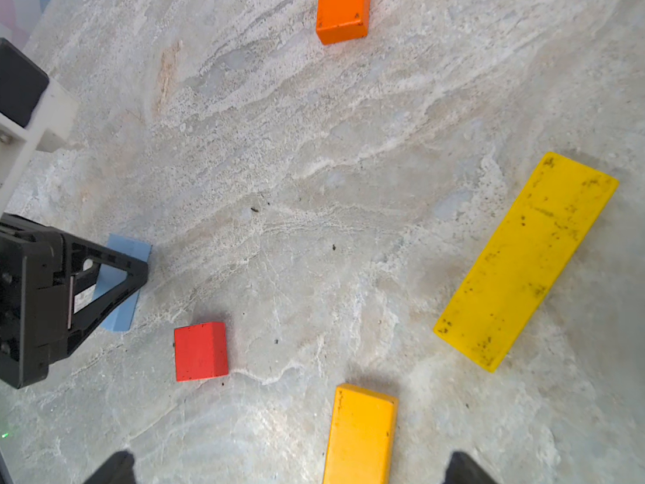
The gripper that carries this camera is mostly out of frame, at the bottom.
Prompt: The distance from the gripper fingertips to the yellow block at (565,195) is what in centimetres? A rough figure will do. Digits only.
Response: 15

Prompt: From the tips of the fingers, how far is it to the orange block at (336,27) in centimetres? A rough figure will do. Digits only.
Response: 22

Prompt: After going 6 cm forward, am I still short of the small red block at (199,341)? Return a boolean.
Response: true

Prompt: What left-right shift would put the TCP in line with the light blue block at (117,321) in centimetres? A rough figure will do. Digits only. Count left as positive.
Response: 12

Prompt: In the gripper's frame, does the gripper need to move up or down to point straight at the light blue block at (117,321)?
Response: down

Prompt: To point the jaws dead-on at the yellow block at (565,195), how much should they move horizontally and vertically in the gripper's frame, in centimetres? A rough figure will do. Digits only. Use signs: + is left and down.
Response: (-11, -3)

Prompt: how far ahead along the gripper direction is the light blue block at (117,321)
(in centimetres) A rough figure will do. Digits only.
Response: 16

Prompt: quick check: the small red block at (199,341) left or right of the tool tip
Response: left

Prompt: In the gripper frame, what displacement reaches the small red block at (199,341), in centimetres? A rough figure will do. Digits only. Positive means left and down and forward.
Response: (6, 6, 12)

